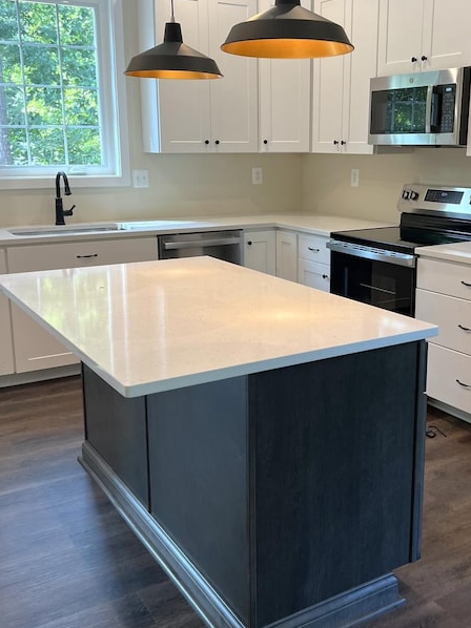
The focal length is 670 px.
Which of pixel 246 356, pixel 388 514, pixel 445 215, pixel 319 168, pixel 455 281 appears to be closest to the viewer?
pixel 246 356

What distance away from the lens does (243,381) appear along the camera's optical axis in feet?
5.54

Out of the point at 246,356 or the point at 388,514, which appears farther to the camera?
the point at 388,514

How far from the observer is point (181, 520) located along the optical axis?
2.19 meters

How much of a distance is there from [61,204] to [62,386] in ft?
3.80

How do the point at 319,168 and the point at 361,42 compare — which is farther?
the point at 319,168

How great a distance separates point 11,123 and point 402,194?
2520mm

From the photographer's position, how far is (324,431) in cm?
182

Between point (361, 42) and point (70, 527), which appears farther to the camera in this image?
point (361, 42)

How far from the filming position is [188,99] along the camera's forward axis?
170 inches

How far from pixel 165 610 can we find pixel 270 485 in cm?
63

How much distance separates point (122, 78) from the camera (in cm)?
440

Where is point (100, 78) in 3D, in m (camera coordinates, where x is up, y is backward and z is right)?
(1.57, -4.42, -0.90)

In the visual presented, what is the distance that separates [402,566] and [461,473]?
86 cm

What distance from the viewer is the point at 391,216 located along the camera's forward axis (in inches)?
171

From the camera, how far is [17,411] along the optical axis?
3.68 metres

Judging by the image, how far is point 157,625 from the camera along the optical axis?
2033 millimetres

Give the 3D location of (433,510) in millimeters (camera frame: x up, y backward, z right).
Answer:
(-767, -2595, 773)

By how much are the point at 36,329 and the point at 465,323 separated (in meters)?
2.38

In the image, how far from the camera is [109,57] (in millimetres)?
4405

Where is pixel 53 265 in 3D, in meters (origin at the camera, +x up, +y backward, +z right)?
(0.28, -3.90, -1.05)

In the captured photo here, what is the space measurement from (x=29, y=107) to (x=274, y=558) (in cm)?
347

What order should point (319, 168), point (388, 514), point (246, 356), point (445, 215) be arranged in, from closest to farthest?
1. point (246, 356)
2. point (388, 514)
3. point (445, 215)
4. point (319, 168)
